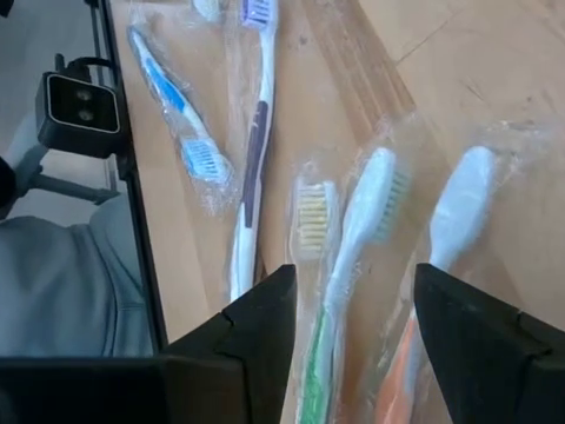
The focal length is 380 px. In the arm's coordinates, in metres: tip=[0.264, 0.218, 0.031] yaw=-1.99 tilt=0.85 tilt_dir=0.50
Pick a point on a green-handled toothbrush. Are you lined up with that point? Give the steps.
Green-handled toothbrush: at (345, 265)
Spot straight below the gripper: (410, 274)
Error right in the picture: about -0.010 m
Error up in the picture: about 0.003 m
Picture right, in the arm's axes = (cos(yaw), sin(yaw)) = (cos(-1.99), sin(-1.99)) = (-0.407, -0.913)
Picture up, in the arm's axes = (-sin(yaw), cos(yaw)) = (0.913, -0.407)
Move = error right * picture right + error up * picture up = -0.010 * (-0.407, -0.913) + 0.003 * (0.913, -0.407) = (0.007, 0.008) m
New position = tip + move = (0.264, 0.218) + (0.007, 0.008) = (0.271, 0.226) m
Distance to move = sqrt(0.007^2 + 0.008^2) = 0.011 m
Lined up (within 0.02 m)? 0.011 < 0.02, so yes
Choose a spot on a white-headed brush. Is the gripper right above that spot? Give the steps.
White-headed brush: at (451, 230)
Spot straight below the gripper: (410, 274)
Error right in the picture: about 0.023 m
Error up in the picture: about 0.013 m
Picture right, in the arm's axes = (cos(yaw), sin(yaw)) = (cos(-1.99), sin(-1.99)) = (-0.407, -0.913)
Picture up, in the arm's axes = (-sin(yaw), cos(yaw)) = (0.913, -0.407)
Move = error right * picture right + error up * picture up = 0.023 * (-0.407, -0.913) + 0.013 * (0.913, -0.407) = (0.003, -0.026) m
New position = tip + move = (0.264, 0.218) + (0.003, -0.026) = (0.267, 0.192) m
Distance to move = sqrt(0.003^2 + (-0.026)^2) = 0.026 m
Lined up (within 0.02 m)? 0.026 >= 0.02, so no
